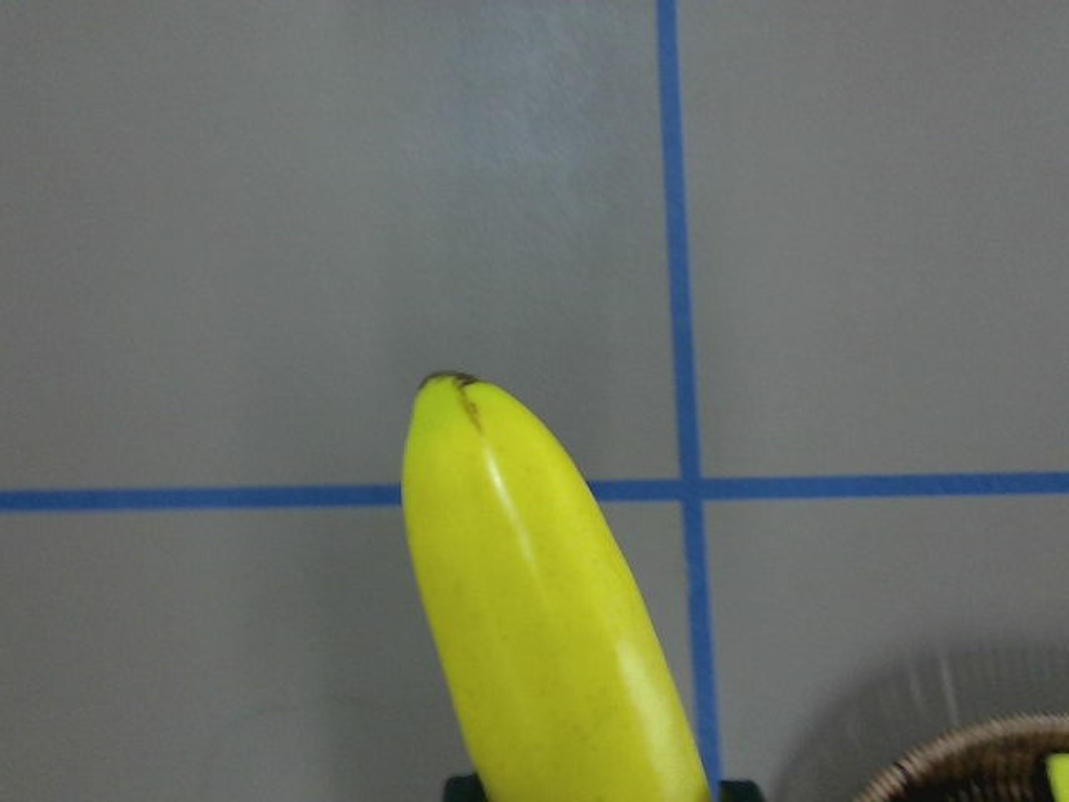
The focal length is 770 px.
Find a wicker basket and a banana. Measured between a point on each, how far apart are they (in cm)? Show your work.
Wicker basket: at (993, 761), depth ≈ 32.8 cm
Banana: at (562, 689), depth ≈ 13.5 cm
Difference across the image ≈ 21.8 cm
Depth difference = 32.8 - 13.5 = 19.3 cm
Straight-line distance = √(difference across the image² + depth difference²) = √(21.8² + 19.3²) = 29.1 cm
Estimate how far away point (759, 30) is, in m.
0.40
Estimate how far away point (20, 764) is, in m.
0.36
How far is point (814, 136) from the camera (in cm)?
38.7
